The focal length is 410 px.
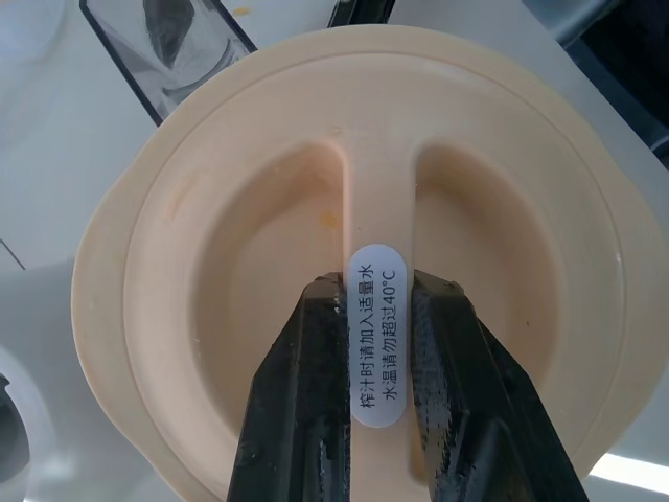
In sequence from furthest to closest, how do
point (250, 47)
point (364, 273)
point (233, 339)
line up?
point (250, 47) → point (233, 339) → point (364, 273)

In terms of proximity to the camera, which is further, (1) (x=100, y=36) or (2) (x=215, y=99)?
(1) (x=100, y=36)

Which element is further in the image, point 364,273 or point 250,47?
point 250,47

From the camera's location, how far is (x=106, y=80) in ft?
0.90

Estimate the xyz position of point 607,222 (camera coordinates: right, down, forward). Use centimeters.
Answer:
(6.7, -0.7, 9.7)

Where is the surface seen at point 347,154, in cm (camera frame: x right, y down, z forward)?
(0.4, -2.3, 9.8)

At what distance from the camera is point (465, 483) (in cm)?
6.5

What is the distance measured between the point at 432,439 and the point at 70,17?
0.34m

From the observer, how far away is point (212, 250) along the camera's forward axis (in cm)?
10.3

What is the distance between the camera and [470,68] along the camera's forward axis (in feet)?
0.34

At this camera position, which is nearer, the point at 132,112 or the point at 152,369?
the point at 152,369

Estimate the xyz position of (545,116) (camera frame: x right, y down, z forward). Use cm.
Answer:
(5.4, -3.4, 10.2)

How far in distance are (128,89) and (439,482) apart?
0.971ft

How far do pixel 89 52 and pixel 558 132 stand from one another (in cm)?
29.9

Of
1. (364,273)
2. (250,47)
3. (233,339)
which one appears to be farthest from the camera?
(250,47)

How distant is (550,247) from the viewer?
99mm

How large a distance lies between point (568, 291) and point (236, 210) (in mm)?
84

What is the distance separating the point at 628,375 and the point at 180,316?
4.32 inches

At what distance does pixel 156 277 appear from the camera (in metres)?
0.10

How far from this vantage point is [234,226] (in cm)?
10.7

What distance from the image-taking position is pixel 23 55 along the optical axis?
0.28 meters

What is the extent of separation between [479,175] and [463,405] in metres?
0.06

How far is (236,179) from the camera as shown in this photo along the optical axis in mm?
102
